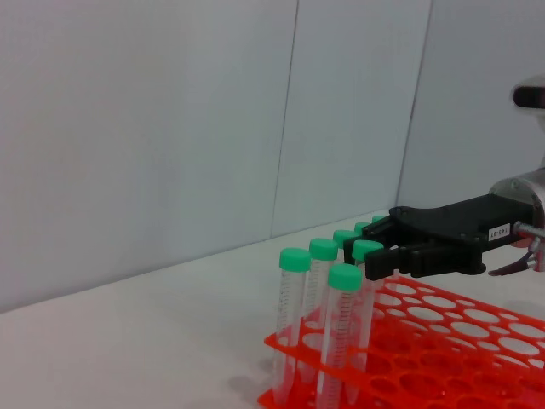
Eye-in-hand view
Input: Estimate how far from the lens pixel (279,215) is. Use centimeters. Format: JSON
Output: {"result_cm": 75.3}
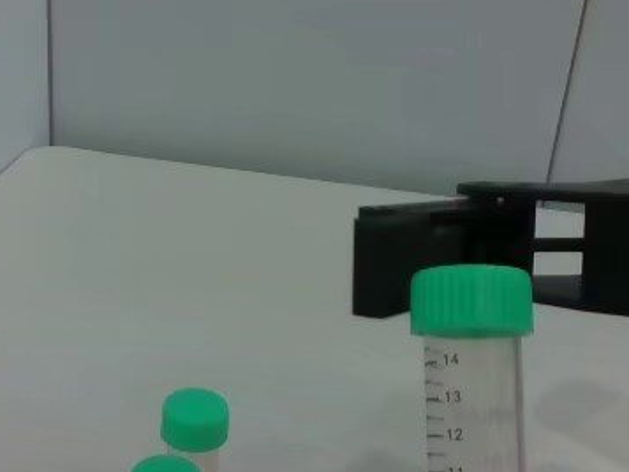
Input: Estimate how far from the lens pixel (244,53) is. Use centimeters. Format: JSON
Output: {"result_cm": 81.6}
